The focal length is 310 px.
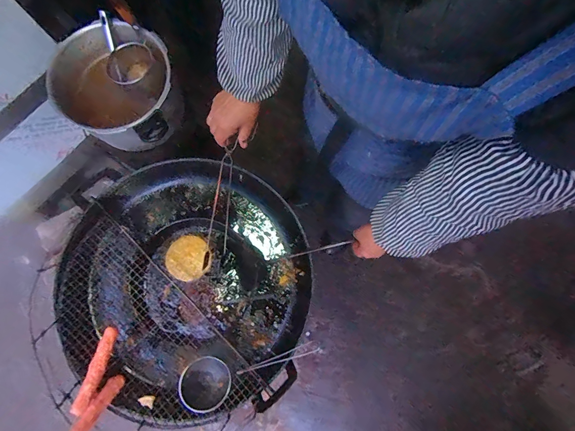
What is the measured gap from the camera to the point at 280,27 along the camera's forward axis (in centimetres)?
45.7

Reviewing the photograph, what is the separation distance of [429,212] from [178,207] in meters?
0.573

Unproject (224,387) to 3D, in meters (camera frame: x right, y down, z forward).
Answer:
(-0.131, 0.361, 0.657)

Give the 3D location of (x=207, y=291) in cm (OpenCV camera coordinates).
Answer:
(-19.4, 18.3, 75.5)

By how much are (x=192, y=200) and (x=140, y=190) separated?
4.77 inches

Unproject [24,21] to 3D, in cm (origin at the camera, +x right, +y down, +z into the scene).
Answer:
(-67.4, -49.8, 80.6)

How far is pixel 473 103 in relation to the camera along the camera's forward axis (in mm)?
212

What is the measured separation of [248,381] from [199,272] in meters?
0.267

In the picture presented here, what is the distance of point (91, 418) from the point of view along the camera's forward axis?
567 mm

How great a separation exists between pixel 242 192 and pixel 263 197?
0.054 metres

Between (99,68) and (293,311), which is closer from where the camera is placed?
(293,311)

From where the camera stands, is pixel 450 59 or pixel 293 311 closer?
pixel 450 59

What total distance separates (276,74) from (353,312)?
1095 mm

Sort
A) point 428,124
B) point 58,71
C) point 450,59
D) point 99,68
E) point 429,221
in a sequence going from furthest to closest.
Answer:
point 99,68
point 58,71
point 429,221
point 428,124
point 450,59

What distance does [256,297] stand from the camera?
0.745 metres

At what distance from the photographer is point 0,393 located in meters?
1.248

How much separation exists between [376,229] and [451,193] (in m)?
0.145

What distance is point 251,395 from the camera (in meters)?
0.647

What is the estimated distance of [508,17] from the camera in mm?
156

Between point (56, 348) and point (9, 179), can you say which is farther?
point (9, 179)

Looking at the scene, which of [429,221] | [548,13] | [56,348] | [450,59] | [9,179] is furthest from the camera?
[9,179]

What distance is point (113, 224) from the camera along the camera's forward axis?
73.1cm

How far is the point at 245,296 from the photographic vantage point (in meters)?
0.748
